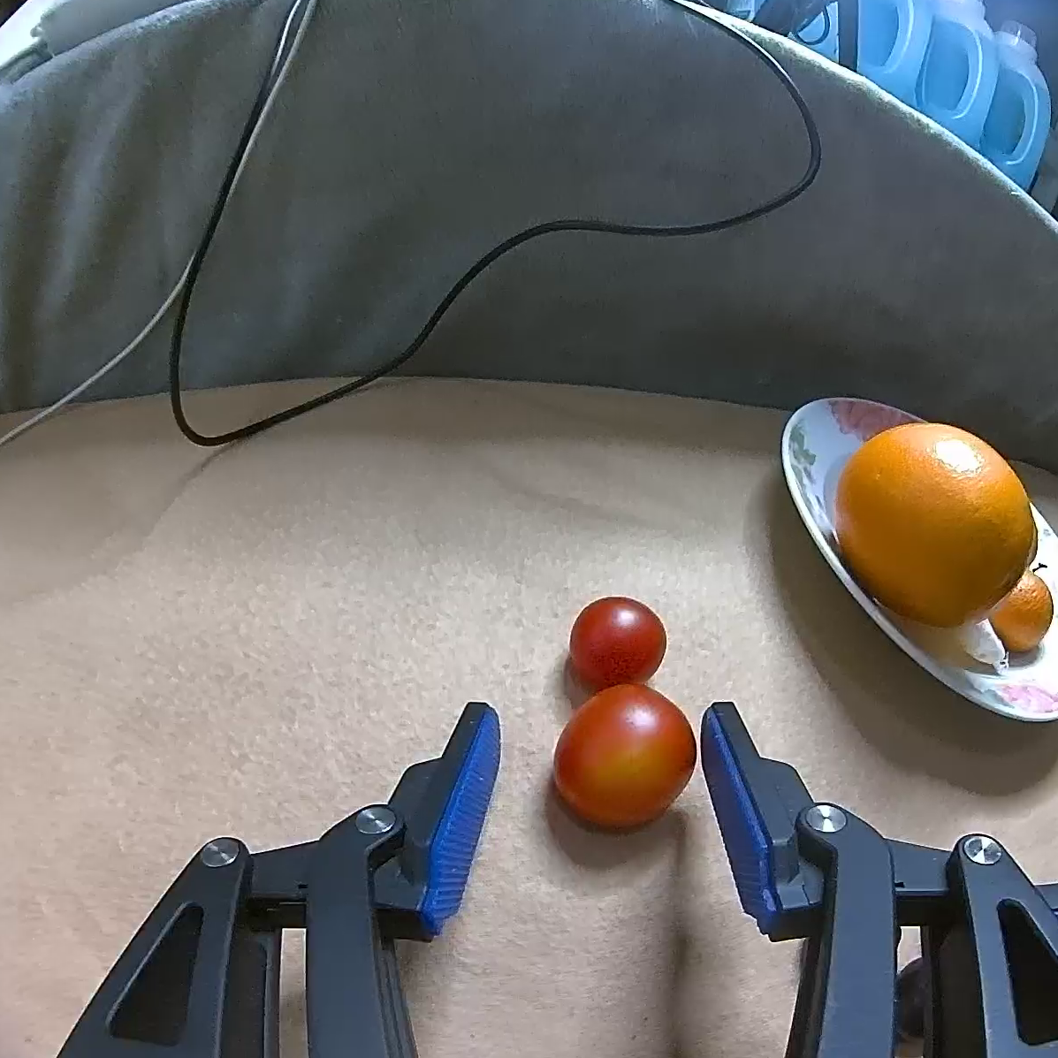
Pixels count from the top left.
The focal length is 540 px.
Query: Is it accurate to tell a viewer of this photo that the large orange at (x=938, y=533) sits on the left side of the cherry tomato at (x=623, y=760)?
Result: No
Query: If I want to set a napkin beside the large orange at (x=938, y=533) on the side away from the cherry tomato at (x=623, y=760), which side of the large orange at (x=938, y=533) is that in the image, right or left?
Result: Right
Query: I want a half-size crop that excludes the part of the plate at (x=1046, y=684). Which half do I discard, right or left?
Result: Right
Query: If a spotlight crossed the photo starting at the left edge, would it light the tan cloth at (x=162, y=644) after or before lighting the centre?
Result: Before
